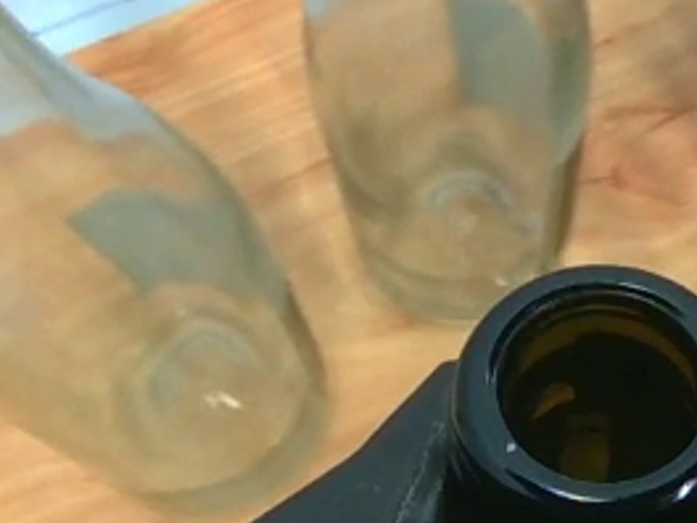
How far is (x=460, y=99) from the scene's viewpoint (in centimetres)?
30.0

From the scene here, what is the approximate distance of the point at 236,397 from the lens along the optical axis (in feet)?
1.11

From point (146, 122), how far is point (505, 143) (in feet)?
0.33

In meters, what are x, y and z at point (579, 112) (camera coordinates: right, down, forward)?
(0.066, -0.043, 0.322)

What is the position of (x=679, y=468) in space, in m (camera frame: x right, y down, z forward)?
(0.030, 0.019, 0.100)

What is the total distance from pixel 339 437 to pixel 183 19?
0.19m

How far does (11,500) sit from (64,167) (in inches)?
8.75

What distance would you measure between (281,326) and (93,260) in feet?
0.29

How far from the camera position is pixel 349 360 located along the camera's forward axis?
433 millimetres

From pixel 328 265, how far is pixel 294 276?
13 millimetres

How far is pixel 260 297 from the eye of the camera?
321mm

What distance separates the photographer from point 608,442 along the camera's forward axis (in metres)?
0.13

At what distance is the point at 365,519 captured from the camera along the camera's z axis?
0.10 meters

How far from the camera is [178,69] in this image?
0.49 meters

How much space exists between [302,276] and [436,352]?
0.197ft

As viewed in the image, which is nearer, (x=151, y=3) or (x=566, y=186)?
(x=566, y=186)

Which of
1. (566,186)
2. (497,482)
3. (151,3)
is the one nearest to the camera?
(497,482)

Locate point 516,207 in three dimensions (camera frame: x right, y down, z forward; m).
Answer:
(0.052, -0.017, 0.348)

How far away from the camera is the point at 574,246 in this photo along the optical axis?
439mm

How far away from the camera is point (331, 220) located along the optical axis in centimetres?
45.6

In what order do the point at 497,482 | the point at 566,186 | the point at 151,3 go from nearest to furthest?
the point at 497,482
the point at 566,186
the point at 151,3
